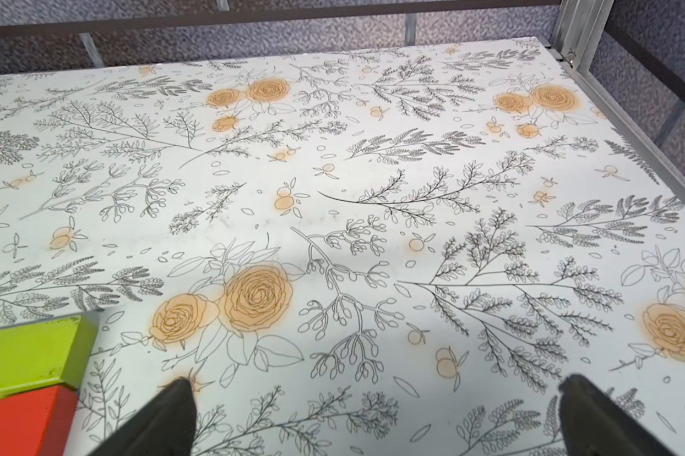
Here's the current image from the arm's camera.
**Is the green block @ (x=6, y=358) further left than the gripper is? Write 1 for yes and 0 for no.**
1

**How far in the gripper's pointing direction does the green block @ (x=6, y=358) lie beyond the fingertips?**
Roughly 5.5 cm.

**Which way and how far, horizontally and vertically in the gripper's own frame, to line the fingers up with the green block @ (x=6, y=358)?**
17.0 cm to the left, then 5.4 cm down.

